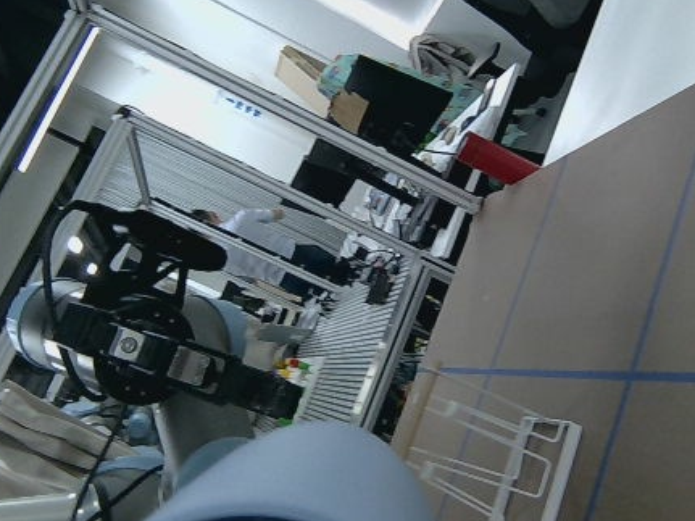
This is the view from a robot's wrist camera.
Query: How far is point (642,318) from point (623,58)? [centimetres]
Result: Roughly 69.1 cm
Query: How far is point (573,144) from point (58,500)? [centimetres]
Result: Roughly 109.4 cm
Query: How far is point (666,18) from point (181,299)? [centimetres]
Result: Roughly 103.1 cm
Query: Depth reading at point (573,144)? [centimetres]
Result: Roughly 142.8 cm
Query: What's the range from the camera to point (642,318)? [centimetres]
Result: Roughly 84.6 cm
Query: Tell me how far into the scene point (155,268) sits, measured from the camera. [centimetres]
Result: Roughly 55.6 cm
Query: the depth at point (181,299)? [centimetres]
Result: Roughly 55.9 cm
